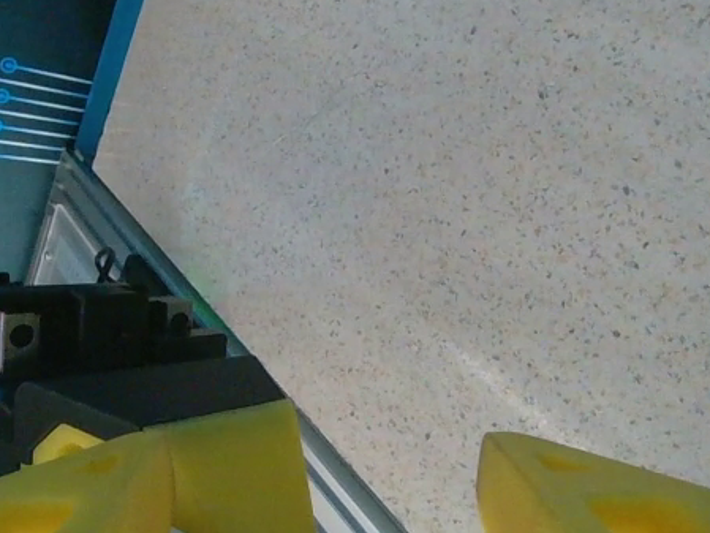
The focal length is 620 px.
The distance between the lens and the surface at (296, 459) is 12.6 cm.
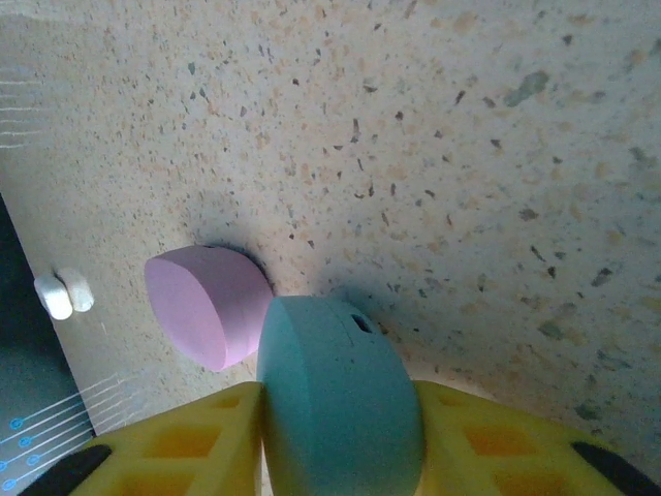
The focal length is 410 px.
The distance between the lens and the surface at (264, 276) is 14.2 cm.
